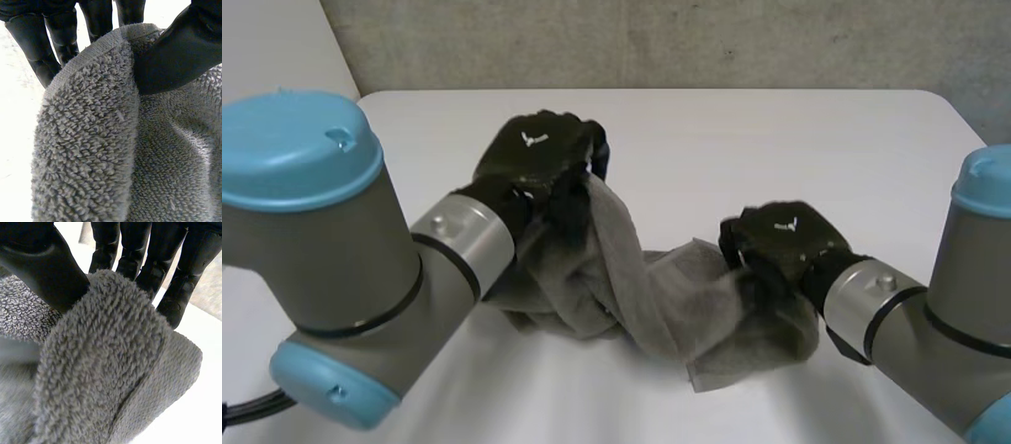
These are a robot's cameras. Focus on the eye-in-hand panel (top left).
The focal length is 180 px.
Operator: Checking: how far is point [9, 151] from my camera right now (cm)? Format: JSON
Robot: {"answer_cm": 60}
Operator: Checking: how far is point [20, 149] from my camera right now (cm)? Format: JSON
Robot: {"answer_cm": 61}
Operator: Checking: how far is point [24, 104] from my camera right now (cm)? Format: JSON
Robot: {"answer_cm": 61}
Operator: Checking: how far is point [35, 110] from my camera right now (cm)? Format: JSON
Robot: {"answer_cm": 63}
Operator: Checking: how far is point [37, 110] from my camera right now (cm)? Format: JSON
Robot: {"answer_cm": 63}
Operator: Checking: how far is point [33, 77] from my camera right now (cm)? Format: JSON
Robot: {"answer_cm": 62}
